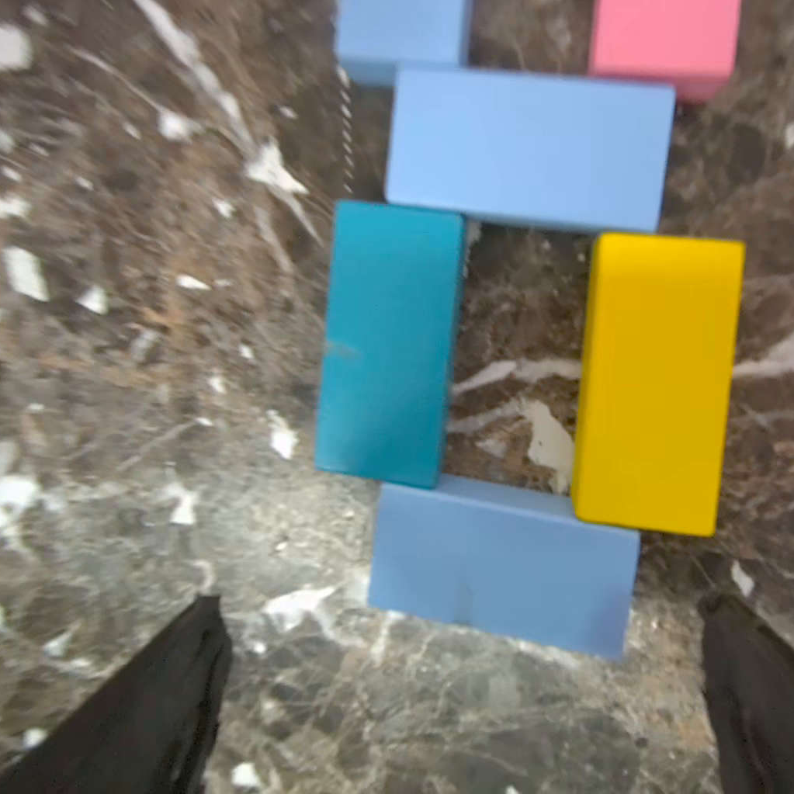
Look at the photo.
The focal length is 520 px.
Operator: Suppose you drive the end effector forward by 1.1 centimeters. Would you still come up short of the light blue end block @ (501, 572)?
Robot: yes
